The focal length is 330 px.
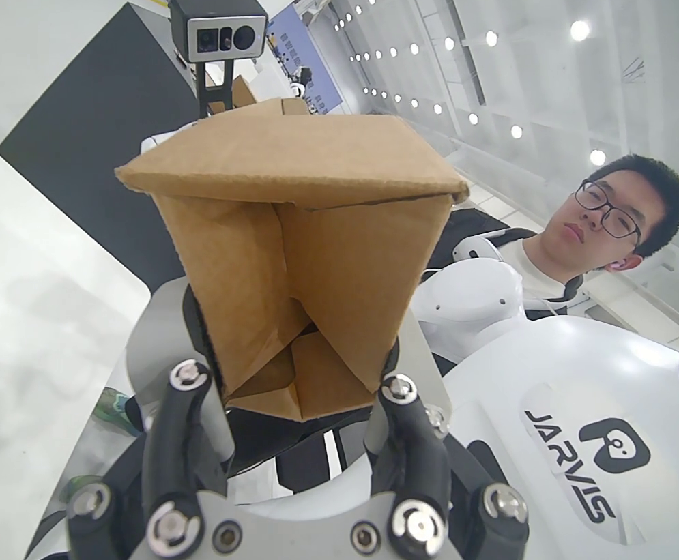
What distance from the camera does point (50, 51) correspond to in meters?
1.829

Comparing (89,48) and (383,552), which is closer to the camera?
(383,552)

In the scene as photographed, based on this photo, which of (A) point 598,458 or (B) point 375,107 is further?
(B) point 375,107

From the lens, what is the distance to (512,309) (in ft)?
1.292

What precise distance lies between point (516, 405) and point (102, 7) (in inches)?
172.14

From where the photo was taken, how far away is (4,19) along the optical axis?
5.122 ft

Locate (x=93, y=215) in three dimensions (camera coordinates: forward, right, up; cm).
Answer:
(106.0, -86.5, 23.3)

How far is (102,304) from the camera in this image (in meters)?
0.538

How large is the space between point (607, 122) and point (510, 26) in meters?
1.905

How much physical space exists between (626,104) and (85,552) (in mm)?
5983

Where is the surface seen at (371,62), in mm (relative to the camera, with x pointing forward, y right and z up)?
(6971, 641, 4412)

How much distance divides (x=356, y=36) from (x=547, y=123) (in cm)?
398.5

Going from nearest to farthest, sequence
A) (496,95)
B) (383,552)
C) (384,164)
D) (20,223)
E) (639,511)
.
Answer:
(383,552) < (384,164) < (639,511) < (20,223) < (496,95)

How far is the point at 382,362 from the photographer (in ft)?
0.356

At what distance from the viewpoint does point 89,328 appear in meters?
0.493

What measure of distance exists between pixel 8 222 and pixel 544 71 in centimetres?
629.5

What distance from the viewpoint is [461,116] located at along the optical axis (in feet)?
20.978

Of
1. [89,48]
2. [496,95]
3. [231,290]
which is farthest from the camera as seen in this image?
[496,95]

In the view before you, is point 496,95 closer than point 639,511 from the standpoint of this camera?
No

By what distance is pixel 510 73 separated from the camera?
536.2cm

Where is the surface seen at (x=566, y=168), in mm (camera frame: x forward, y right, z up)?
(5476, 3516, 1726)

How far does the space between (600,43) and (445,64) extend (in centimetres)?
251.4

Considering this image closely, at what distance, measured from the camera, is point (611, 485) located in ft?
0.575
